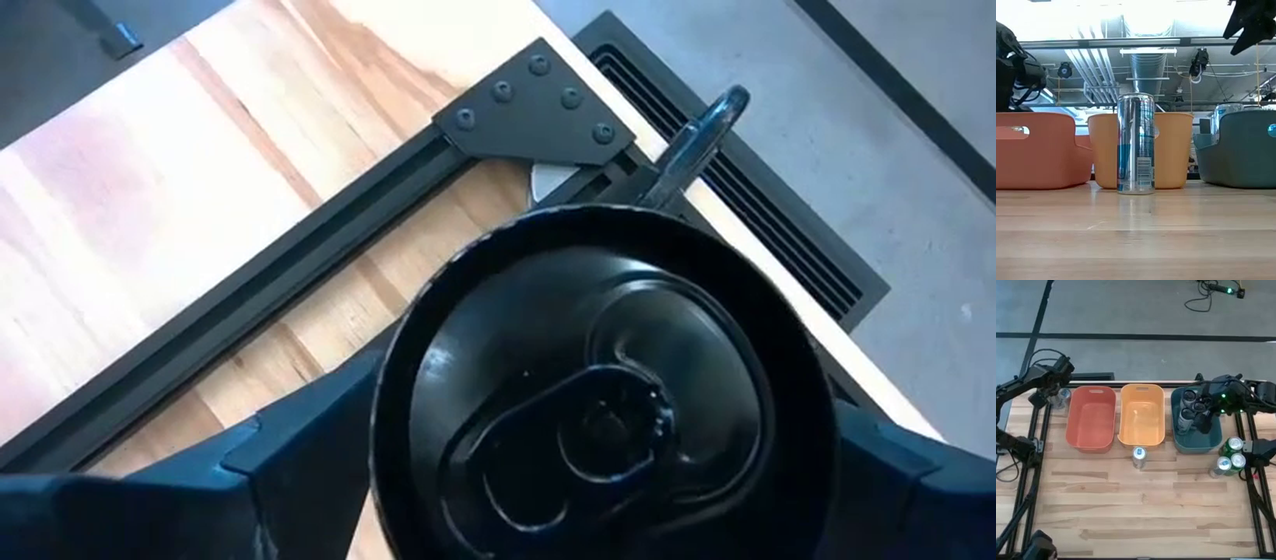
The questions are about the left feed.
> Is the dark can seen at x=599, y=388 positioned less than 0.6 inches from the arm's fingertips?
No
